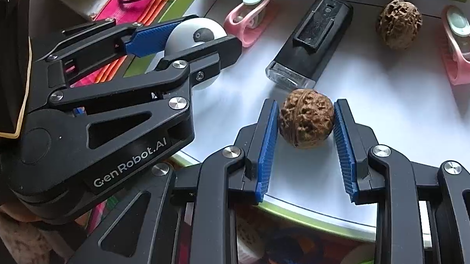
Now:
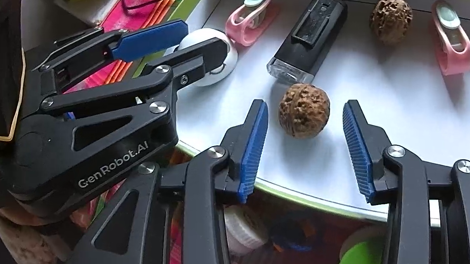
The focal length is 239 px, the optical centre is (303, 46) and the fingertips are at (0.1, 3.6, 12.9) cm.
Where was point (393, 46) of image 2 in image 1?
[401, 52]
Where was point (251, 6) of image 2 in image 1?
[250, 4]
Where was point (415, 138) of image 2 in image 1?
[420, 148]
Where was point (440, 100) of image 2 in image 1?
[447, 110]
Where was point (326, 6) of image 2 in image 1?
[331, 7]
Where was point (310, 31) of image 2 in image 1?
[313, 34]
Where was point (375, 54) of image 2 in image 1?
[381, 60]
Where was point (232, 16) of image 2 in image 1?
[231, 15]
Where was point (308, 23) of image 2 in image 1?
[312, 25]
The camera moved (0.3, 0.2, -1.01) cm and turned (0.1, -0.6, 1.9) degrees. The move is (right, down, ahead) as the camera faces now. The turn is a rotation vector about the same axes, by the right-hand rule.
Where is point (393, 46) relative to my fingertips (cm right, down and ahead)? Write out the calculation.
In image 1: (401, 52)
Lens distortion: too large to triangulate
Depth ~ 15.3 cm
Right of the camera ~ 6.1 cm
Down from the camera ~ 0.0 cm
Offset = (right, down, depth) - fingertips = (6.1, 0.0, 15.3) - (0.1, 3.6, 12.9) = (6.0, -3.6, 2.4) cm
Between the fingers? no
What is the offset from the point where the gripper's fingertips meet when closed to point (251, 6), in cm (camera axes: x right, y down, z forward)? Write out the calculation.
In image 1: (250, 4)
Lens distortion: small
Corrected for the turn = (250, 4) rotated by (-0.1, 0.6, -1.9) degrees = (251, 6)
Parallax in x = 251 - 251 = 0 px, too small to triangulate
Depth ~ 16.9 cm
Right of the camera = (x - centre x) * depth / focal length = (251 - 303) * 16.9 / 239 = -3.7 cm
Down from the camera = (y - centre y) * depth / focal length = (6 - 46) * 16.9 / 239 = -2.8 cm
Offset = (right, down, depth) - fingertips = (-3.7, -2.8, 16.9) - (0.1, 3.6, 12.9) = (-3.8, -6.4, 4.0) cm
Between the fingers? no
